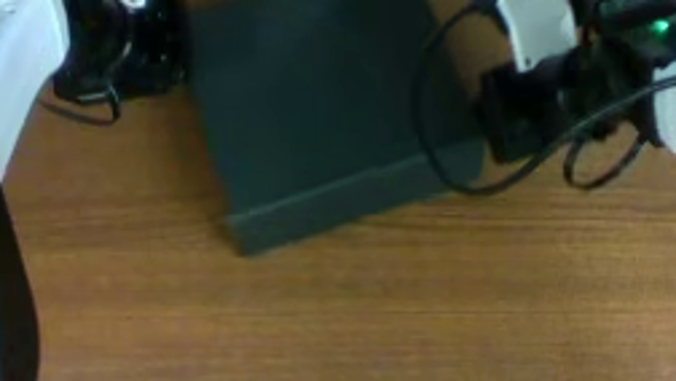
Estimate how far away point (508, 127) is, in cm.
82.4
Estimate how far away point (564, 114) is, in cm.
81.0
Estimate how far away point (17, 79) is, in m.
0.628
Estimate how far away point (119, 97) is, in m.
0.882
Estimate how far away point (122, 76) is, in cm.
85.2
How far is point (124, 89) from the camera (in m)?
0.867
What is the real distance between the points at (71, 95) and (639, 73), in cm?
41.3
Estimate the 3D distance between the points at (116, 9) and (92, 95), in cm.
8.1
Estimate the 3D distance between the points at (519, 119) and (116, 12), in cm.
27.9
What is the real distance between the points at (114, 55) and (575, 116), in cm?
31.0
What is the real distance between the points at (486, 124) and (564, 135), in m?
0.099
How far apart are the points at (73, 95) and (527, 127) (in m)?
0.322
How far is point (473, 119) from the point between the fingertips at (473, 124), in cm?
1.0
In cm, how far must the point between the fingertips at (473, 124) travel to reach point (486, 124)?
1.5
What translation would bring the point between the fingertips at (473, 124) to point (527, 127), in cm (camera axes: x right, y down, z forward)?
2.9, 0.7, -10.0
